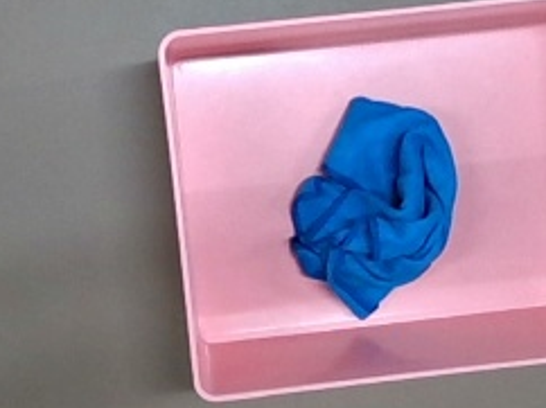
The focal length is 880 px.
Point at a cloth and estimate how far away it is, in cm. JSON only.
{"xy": [371, 217], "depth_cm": 61.8}
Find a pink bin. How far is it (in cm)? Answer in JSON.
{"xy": [542, 86], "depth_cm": 65.1}
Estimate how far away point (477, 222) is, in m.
0.662
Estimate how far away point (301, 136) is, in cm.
65.2
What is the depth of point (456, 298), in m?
0.669
